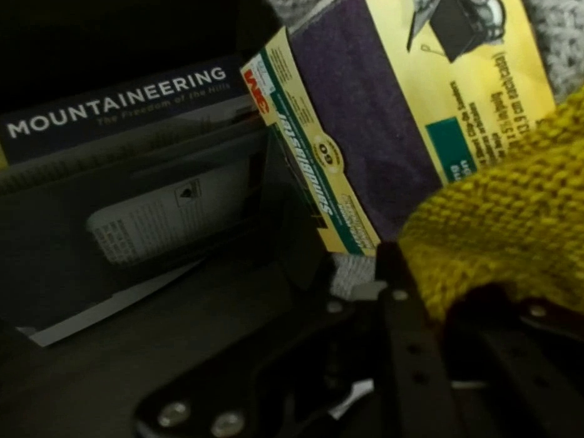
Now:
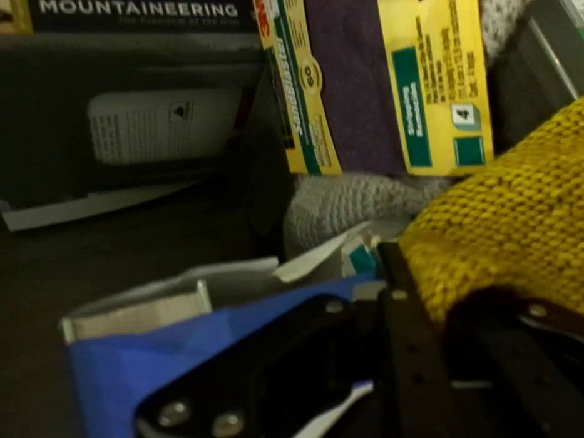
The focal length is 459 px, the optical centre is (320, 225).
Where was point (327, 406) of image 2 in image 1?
on the gripper
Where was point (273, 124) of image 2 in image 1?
[291, 187]
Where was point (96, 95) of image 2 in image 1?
[93, 212]
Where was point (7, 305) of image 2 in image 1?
[57, 425]
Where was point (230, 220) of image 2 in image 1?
[265, 277]
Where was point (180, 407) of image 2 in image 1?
on the gripper
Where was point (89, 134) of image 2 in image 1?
[97, 245]
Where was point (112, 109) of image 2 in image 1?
[114, 216]
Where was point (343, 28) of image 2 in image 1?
[356, 100]
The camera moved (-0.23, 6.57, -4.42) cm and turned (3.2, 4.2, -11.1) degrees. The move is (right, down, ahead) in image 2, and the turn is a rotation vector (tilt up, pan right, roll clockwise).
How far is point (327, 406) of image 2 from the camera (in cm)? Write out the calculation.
Match in image 1: it moves with the camera, so can't triangulate
Depth by eye ≈ 11.8 cm
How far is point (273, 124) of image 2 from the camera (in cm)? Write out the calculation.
Match in image 1: (291, 187)
Lens distortion: small
With the camera's turn undone = (291, 187) rotated by (-3.2, -4.2, 11.1) degrees = (263, 204)
Disparity in y = 204 - 124 = 80 px
Pixels from centre = 204 - 225 = -21 px
Depth = (focal length × move down - pixels from centre × move ahead) / disparity = (459 × 6.57 - (-21) × (-4.42)) / 80 = (3015.63 - 92.82) / 80 = 2922.81 / 80 = 36.5 cm
